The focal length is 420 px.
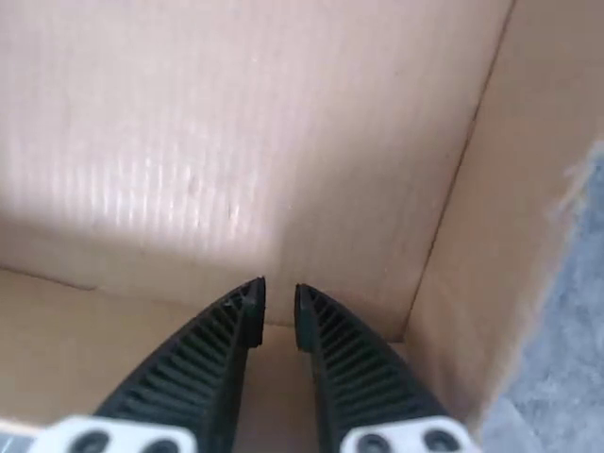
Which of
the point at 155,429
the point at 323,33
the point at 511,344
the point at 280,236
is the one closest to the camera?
the point at 155,429

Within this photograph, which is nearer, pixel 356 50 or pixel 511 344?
pixel 511 344

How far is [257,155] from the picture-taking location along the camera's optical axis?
0.440 ft

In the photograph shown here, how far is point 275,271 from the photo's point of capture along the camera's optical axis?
147 mm

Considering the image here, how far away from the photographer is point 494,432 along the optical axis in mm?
157

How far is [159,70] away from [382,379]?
106 mm

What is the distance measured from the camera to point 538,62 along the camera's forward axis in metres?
0.104

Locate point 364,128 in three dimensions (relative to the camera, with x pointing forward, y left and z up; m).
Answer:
(0.131, -0.016, 0.030)

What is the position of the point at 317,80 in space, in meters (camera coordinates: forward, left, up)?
(0.127, -0.002, 0.044)

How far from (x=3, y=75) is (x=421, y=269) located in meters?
0.144

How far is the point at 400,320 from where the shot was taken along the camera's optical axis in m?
0.149

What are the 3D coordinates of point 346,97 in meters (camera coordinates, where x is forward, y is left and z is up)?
(0.128, -0.011, 0.039)

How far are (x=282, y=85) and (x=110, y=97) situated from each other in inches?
2.05

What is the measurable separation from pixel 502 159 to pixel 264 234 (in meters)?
0.075

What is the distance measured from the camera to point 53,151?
0.134 m

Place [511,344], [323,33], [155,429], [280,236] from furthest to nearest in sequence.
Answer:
[280,236] → [323,33] → [511,344] → [155,429]

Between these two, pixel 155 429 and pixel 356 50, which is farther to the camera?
pixel 356 50

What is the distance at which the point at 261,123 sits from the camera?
13.1 centimetres

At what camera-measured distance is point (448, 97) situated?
0.419ft

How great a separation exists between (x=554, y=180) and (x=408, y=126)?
5.0cm

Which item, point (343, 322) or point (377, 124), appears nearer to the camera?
point (343, 322)

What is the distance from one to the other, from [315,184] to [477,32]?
0.209ft

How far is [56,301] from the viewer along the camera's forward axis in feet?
0.456
